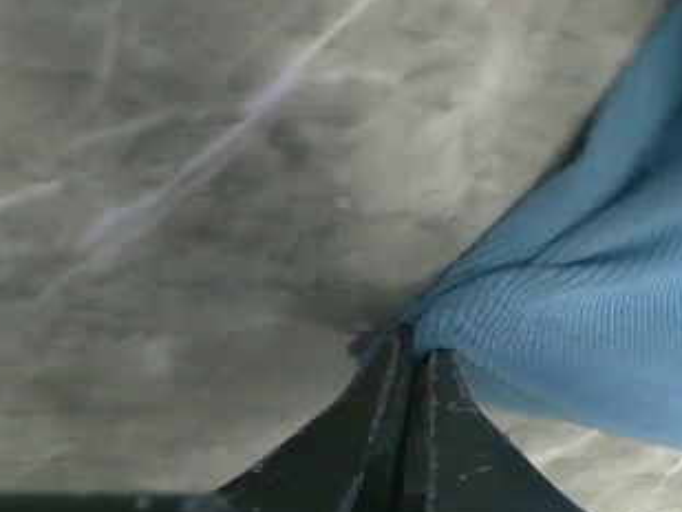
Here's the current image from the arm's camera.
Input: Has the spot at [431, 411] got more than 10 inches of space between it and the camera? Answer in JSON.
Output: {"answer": false}
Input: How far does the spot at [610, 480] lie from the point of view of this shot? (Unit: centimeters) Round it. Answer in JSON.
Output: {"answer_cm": 21}
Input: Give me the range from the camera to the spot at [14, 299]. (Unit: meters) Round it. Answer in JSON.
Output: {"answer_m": 0.13}
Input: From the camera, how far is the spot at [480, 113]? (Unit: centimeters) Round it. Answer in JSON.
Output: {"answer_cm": 14}
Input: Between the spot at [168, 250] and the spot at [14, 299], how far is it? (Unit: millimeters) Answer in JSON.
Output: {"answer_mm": 22}
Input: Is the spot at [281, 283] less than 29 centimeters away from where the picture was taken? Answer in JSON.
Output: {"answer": true}
